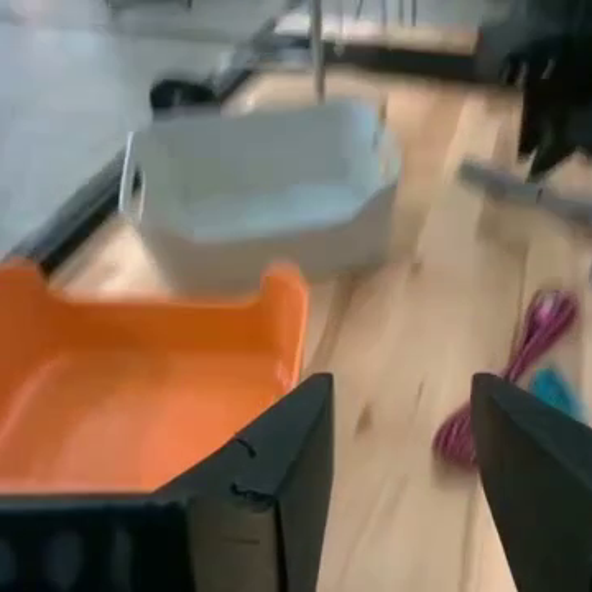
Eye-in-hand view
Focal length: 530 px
Is the small white bin near column 270, row 181 found to the left or right of the orange bin near column 50, row 393 in this wrist-cam image? -> right
To get the orange bin near column 50, row 393 to the small white bin near column 270, row 181, which way does it have to go in the frame: down or up? -> up
